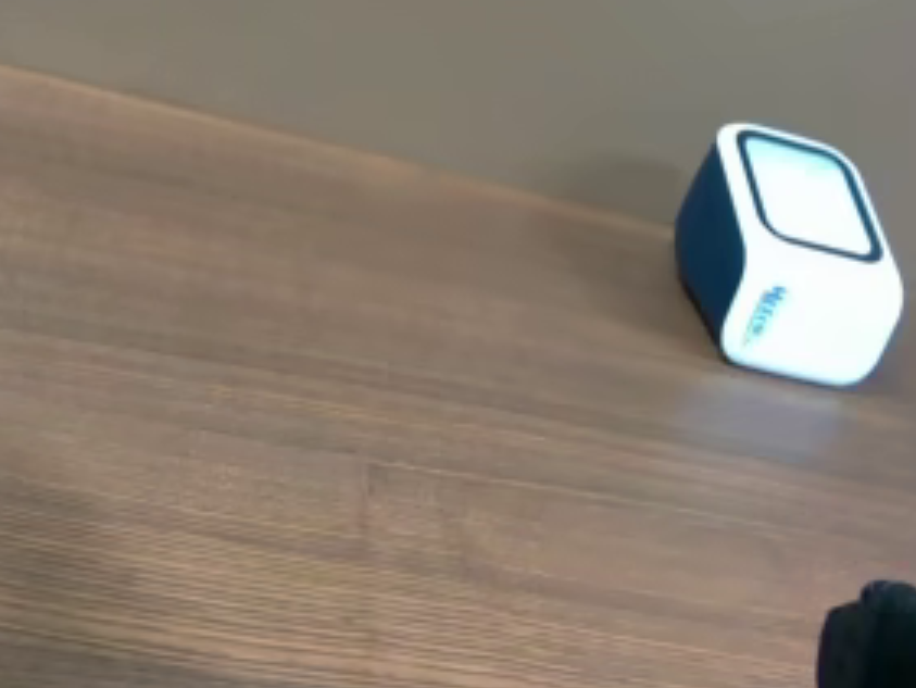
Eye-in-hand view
Grasp planning: width of the scanner?

12.0 centimetres

How far from the camera would you say the scanner is?

51.1 centimetres

